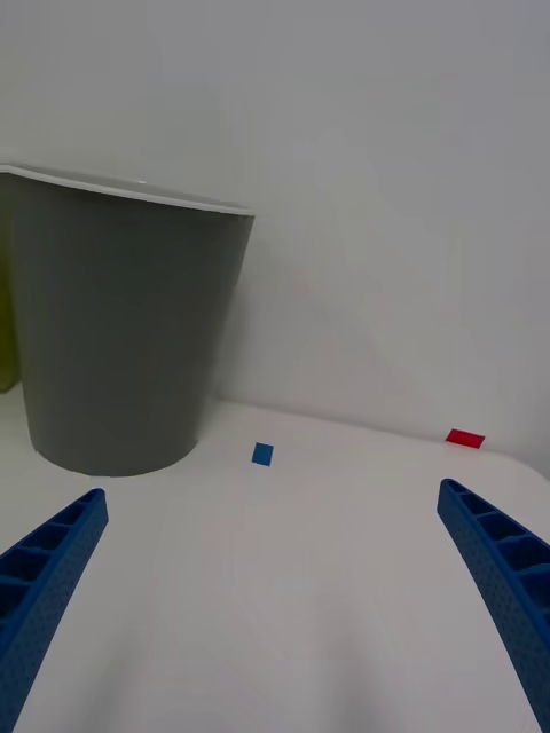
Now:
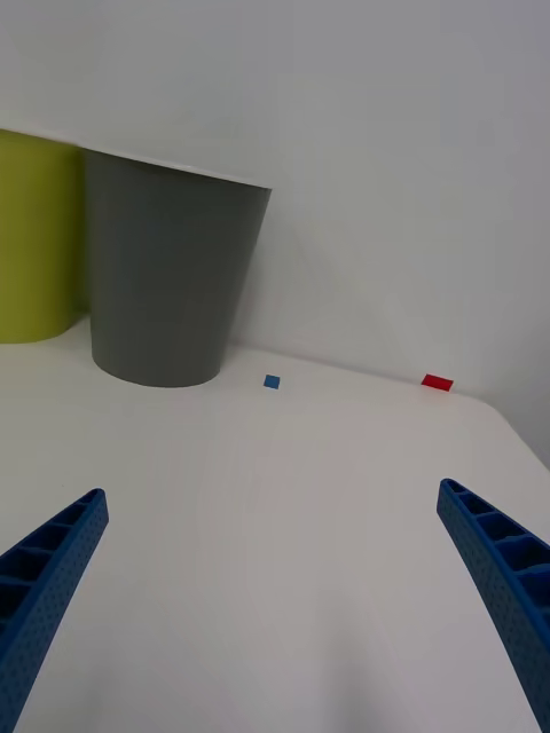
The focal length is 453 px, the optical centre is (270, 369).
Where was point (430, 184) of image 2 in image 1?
[456, 202]
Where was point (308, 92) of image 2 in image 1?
[301, 89]
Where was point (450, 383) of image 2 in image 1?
[481, 439]
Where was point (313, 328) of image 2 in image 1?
[313, 377]
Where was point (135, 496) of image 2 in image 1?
[41, 709]
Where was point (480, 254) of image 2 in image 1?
[519, 286]
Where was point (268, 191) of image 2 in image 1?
[250, 219]
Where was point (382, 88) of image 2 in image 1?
[394, 82]
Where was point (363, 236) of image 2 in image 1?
[373, 267]
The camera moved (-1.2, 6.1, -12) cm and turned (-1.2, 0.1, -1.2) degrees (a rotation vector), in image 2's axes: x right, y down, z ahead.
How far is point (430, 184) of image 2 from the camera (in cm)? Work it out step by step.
In image 1: (456, 202)
Lens distortion: small
Without the rotation = (456, 202) rotated by (1.2, -0.1, 1.2) degrees = (460, 195)
Shift in x = 460 - 430 = 30 px
Pixels from centre = 460 - 270 = 190 px
Depth = (focal length · move right - pixels from centre · move ahead) / shift = (453 · (-1.2) - 190 · (-12)) / 30 = (-543.6 - (-2280)) / 30 = 1736.4 / 30 = 57.9 cm
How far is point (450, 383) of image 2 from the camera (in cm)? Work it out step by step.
In image 1: (481, 439)
Lens distortion: small
Without the rotation = (481, 439) rotated by (1.2, -0.1, 1.2) degrees = (478, 434)
Shift in y = 434 - 383 = 51 px
Pixels from centre = 434 - 369 = 65 px
Depth = (focal length · move down - pixels from centre · move ahead) / shift = (453 · 6.1 - 65 · (-12)) / 51 = (2763.3 - (-780)) / 51 = 3543.3 / 51 = 69.5 cm
